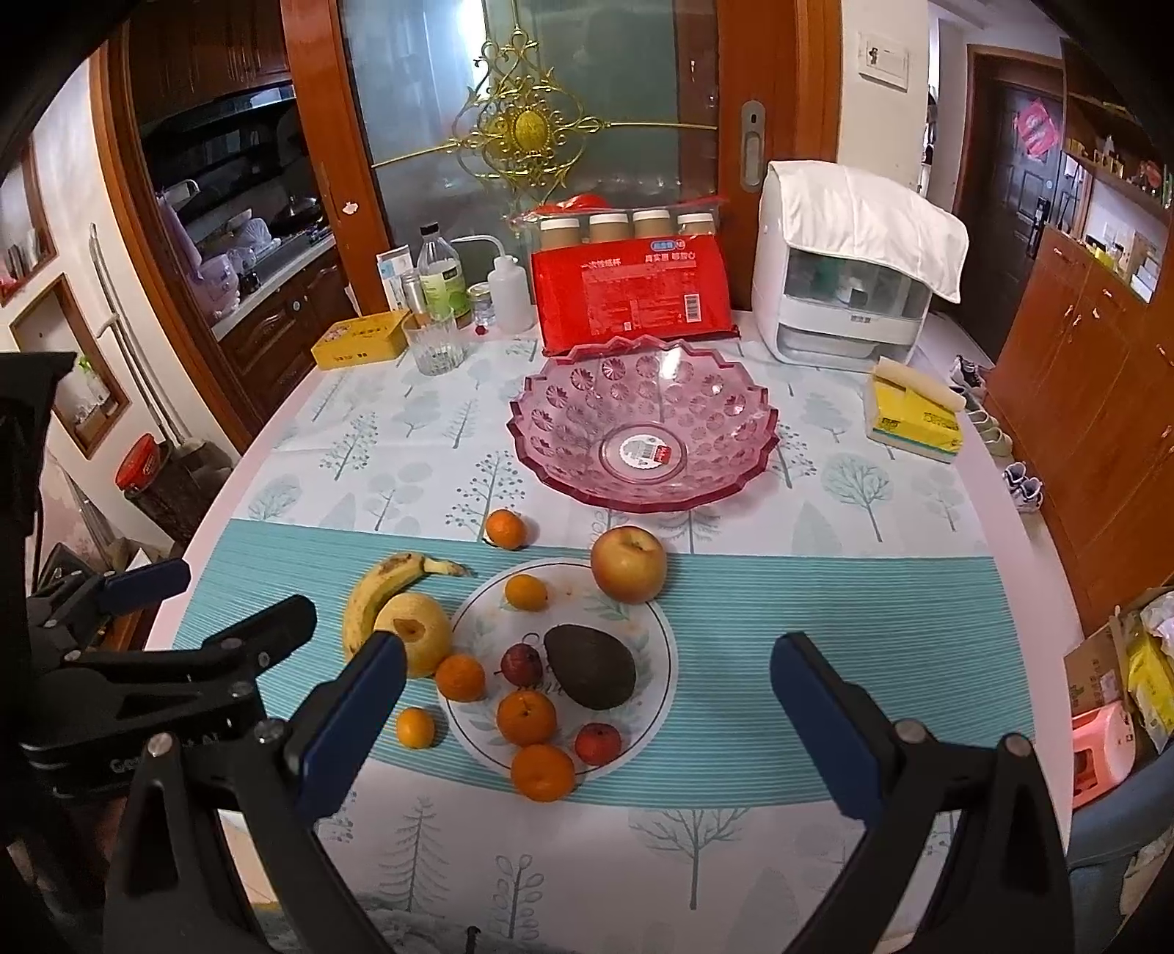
Which side border of the image, right or left, has less space between it and the banana?
=> left
If the box drawn around the avocado is expanded until it covers the banana too, which vertical edge of the box stays where it was, the left or right one?
=> right
If a cloth were dragged sideways across the view toward the left, which would be the final one it met, the red apple or the yellow pear?
=> the yellow pear
Is the yellow pear the wrong answer to 'which is more to the left in this image, the yellow pear or the avocado?'
=> no
